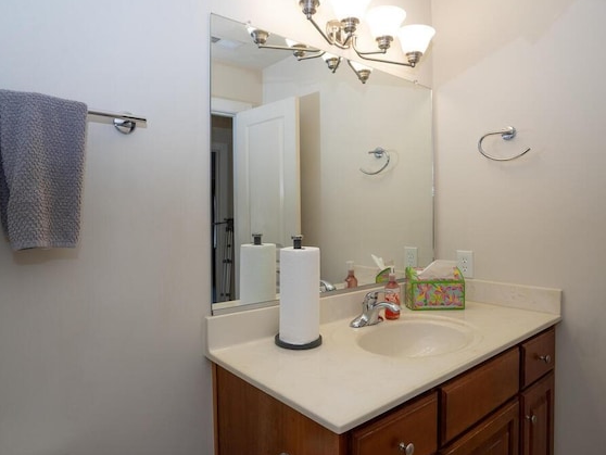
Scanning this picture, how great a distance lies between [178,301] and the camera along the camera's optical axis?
1084 millimetres

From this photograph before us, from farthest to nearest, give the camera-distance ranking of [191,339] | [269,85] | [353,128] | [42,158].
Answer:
[353,128], [269,85], [191,339], [42,158]

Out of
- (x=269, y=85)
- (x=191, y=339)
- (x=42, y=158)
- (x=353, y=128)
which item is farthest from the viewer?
(x=353, y=128)

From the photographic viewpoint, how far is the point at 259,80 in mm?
1283

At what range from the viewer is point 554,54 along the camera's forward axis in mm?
1482

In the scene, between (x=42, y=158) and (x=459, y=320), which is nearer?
(x=42, y=158)

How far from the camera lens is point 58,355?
904 mm

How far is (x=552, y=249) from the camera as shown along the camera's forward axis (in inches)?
58.9

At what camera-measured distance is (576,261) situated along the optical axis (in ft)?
4.73

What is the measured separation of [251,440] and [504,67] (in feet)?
5.48

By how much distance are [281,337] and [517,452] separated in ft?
2.79

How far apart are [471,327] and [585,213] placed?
0.59m

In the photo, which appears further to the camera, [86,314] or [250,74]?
[250,74]

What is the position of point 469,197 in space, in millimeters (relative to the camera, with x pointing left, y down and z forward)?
(-746, -136, 1742)

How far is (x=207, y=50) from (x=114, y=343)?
871 mm

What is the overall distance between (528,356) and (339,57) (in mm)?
1278

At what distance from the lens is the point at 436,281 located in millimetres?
1574

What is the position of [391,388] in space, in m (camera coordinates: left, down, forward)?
(-0.20, 0.36, 0.86)

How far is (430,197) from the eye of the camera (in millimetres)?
1864

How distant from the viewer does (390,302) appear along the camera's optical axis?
54.2 inches

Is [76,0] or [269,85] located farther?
[269,85]

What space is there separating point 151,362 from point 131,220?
39 centimetres

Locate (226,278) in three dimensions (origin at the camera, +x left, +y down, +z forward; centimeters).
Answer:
(24, 16, 118)
